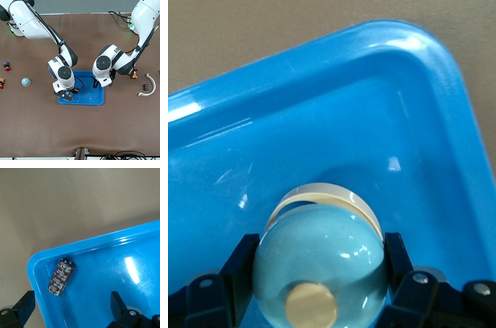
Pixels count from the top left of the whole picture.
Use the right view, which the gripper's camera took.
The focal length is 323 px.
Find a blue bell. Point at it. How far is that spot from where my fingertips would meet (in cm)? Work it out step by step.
Where the fingertips would meet: pixel (321, 246), depth ~ 16.4 cm
Blue bell: pixel (321, 262), depth ~ 11.7 cm
Ahead = object depth - fingertip depth = 11.7 - 16.4 = -4.7 cm
Right of the fingertips ~ 0.3 cm
Down from the fingertips ~ -1.1 cm
Total distance = sqrt(ahead**2 + right**2 + down**2) = sqrt((-4.7)**2 + 0.3**2 + (-1.1)**2) = 4.8 cm
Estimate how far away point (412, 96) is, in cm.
16.5
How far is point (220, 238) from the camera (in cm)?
18.2
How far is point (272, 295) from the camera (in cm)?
11.9
